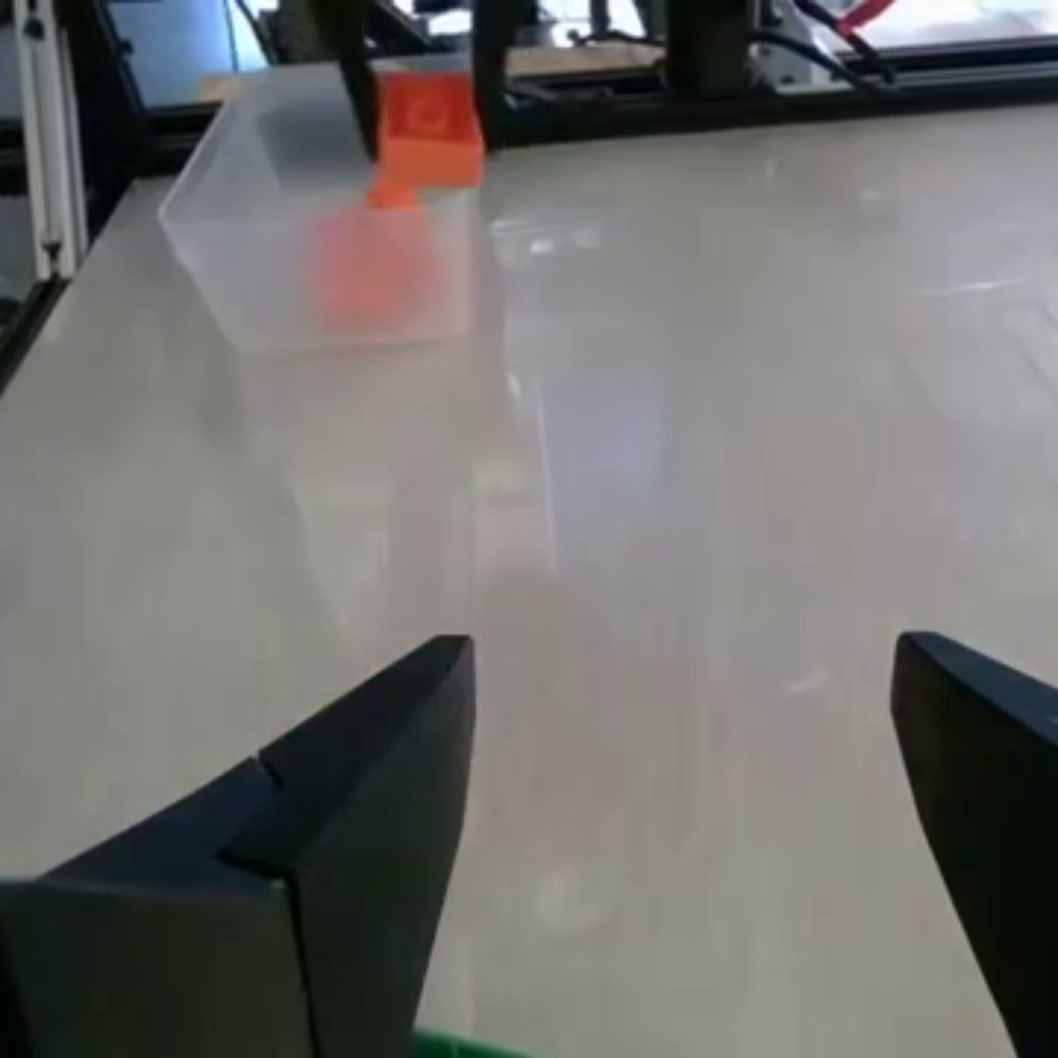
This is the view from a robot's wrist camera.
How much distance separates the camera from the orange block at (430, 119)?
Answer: roughly 0.294 metres
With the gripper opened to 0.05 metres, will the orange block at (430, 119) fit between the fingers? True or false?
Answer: true
